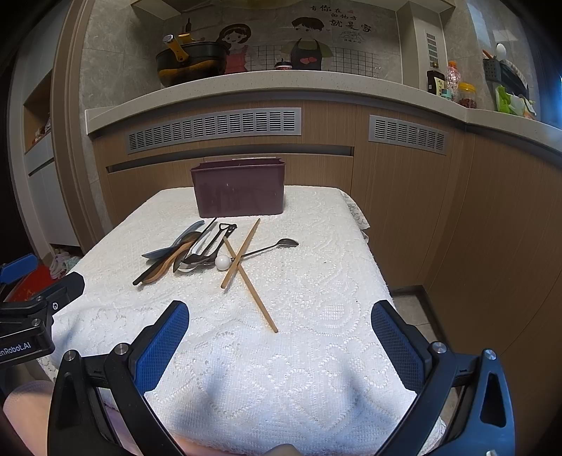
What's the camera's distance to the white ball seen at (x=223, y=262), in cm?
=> 28.5 centimeters, roughly.
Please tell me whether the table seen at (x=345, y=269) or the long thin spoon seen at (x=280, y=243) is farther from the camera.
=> The long thin spoon sits farther back.
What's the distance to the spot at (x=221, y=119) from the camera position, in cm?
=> I'd estimate 52.3 centimeters.
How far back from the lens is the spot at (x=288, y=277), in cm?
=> 27.6 centimeters or so.
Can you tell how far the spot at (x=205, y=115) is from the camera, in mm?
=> It's roughly 518 millimeters from the lens.
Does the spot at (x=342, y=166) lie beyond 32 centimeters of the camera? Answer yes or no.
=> Yes
